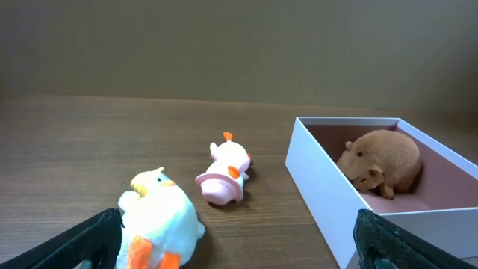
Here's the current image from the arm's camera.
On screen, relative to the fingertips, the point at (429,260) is lower.
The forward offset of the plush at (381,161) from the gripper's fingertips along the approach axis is 21.4 centimeters.
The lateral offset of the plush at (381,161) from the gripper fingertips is 19.6 centimeters right.
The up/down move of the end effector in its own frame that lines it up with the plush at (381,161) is 10.8 centimeters down.
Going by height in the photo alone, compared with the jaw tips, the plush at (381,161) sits higher.
